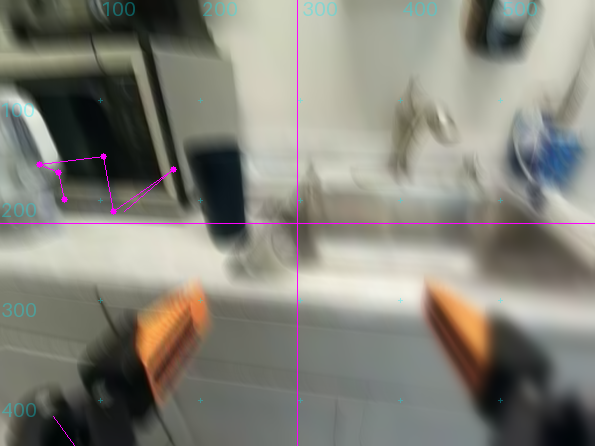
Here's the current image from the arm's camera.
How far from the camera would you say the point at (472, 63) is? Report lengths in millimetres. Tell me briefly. It's roughly 712 mm from the lens.
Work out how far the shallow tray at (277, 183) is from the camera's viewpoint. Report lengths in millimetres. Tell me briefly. Maybe 774 mm.
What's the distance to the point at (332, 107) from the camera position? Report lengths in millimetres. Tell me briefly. I'd estimate 836 mm.
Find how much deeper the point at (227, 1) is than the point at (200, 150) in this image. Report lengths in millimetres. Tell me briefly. Around 282 mm deeper.
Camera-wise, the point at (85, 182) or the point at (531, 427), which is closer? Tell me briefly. The point at (531, 427) is closer.
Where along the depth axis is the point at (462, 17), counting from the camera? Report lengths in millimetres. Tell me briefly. Maybe 677 mm.
